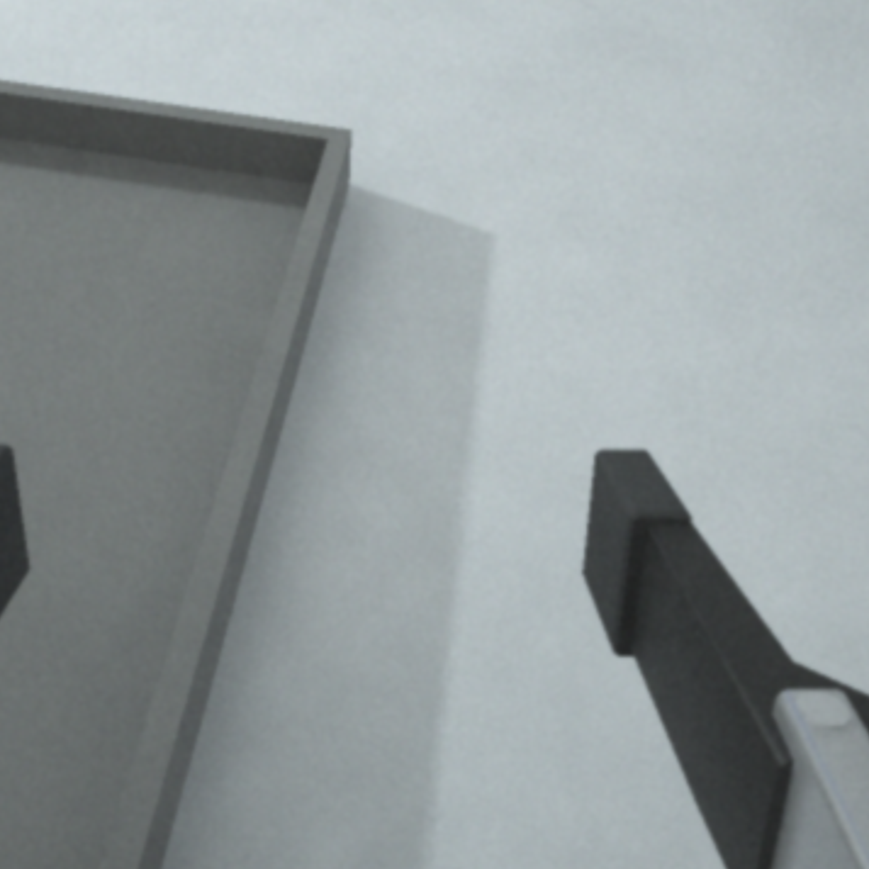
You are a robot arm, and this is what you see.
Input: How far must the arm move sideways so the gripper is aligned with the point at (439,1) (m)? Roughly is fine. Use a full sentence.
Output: The side offset from the fingertips to the point at (439,1) works out to 0.04 metres to the right.
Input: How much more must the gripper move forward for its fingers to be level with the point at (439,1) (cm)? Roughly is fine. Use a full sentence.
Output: Moving straight along its axis, the tool tip reaches the level of the point at (439,1) after 27 centimetres.
